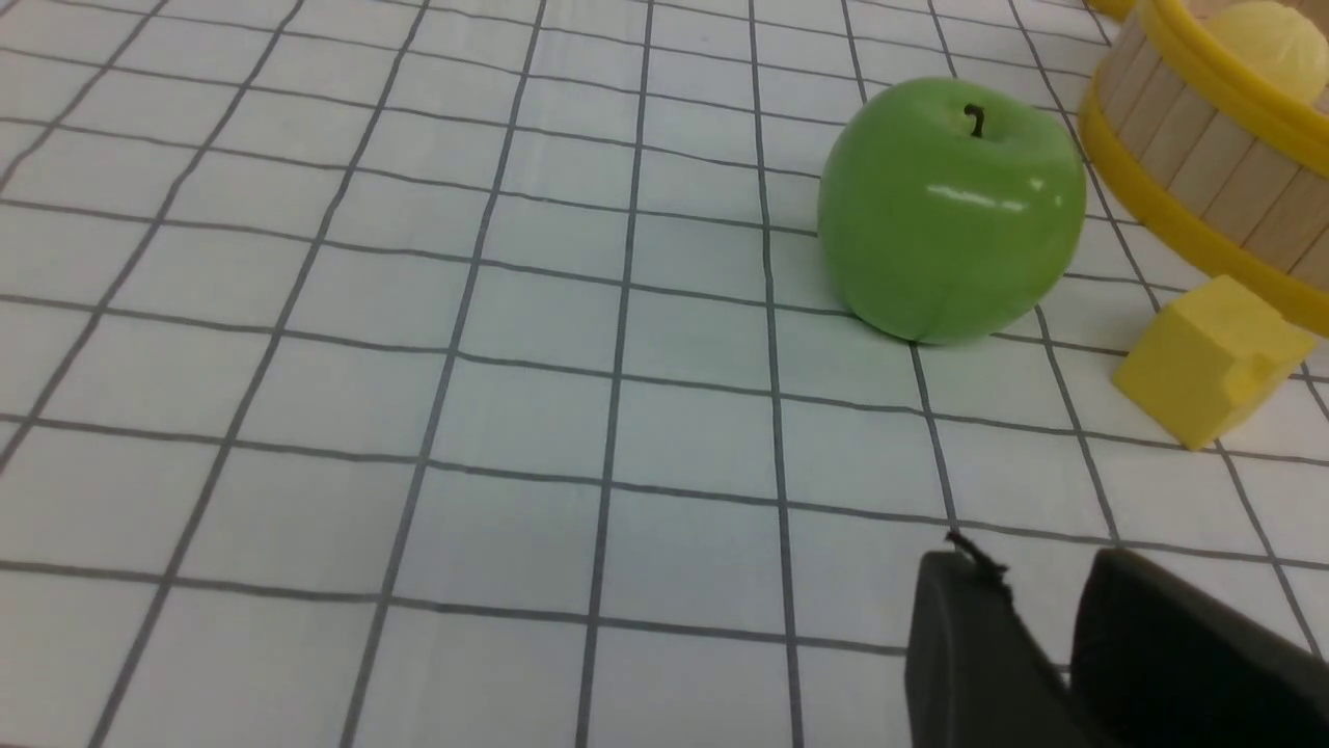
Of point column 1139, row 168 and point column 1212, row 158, point column 1139, row 168 is lower.
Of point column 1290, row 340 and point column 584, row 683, point column 1290, row 340 is higher.
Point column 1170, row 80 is 5 centimeters above the table.
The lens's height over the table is 21 centimeters.
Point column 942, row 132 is 7 centimeters above the table.
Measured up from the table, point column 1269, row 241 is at 2 centimeters.
